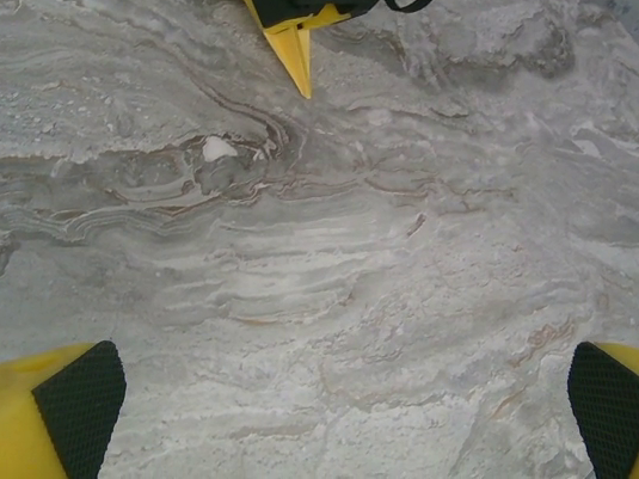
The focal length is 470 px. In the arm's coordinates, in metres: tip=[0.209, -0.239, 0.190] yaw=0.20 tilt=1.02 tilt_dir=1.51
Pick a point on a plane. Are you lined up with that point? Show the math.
Plane: at (292, 37)
Going straight down, the gripper lands at: (208, 423)
Offset right in the picture ~ 0.020 m
Offset up in the picture ~ 0.257 m
Picture right, in the arm's axes = (cos(yaw), sin(yaw)) = (cos(0.20), sin(0.20)) = (0.980, 0.199)
Picture up, in the arm's axes = (-sin(yaw), cos(yaw)) = (-0.199, 0.980)
Move = offset right * picture right + offset up * picture up = 0.020 * (0.980, 0.199) + 0.257 * (-0.199, 0.980) = (-0.032, 0.256) m
Goal = tip + move = (0.209, -0.239) + (-0.032, 0.256) = (0.177, 0.017) m
Distance to move = sqrt((-0.032)**2 + 0.256**2) = 0.258 m
Lined up (within 0.02 m)? 0.258 >= 0.02, so no
